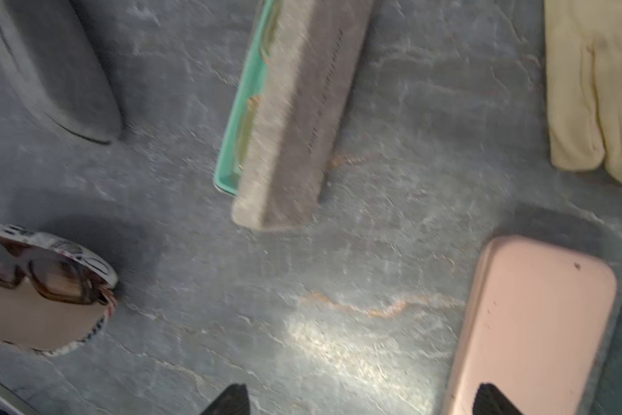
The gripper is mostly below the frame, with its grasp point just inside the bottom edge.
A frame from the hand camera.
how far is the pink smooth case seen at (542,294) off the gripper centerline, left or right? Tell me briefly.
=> 106 millimetres right, roughly.
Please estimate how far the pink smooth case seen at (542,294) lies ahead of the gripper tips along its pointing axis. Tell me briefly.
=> About 79 millimetres along the axis.
